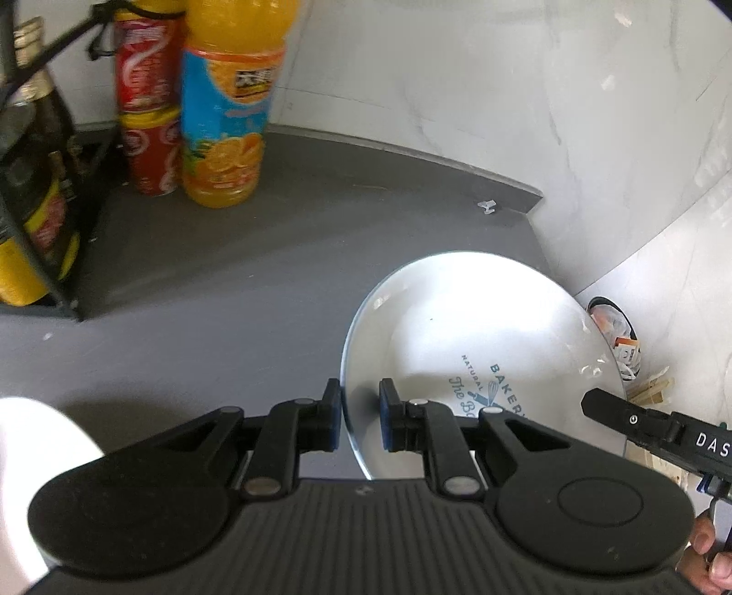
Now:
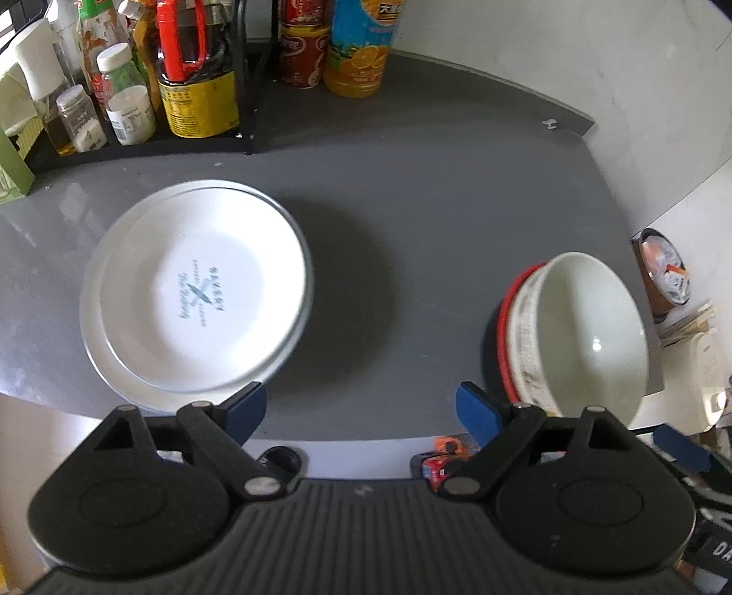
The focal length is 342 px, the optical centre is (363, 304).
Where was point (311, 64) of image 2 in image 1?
[161, 165]
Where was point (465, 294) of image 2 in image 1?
hidden
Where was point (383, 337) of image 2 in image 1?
hidden
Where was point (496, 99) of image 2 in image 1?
[419, 182]
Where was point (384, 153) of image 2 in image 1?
[252, 306]
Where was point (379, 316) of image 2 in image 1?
hidden
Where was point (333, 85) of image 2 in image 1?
[192, 192]
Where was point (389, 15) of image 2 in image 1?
[254, 88]
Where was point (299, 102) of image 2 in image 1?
[148, 222]
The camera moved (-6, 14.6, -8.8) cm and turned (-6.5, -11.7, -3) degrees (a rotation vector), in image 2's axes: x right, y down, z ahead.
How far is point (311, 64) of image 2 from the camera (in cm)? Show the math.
Same point in image 1: (161, 165)
Lens distortion: too large to triangulate
Depth by eye ≈ 36.6 cm
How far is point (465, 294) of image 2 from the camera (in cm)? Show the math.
Same point in image 1: hidden, so can't triangulate
Depth by eye ≈ 32.9 cm
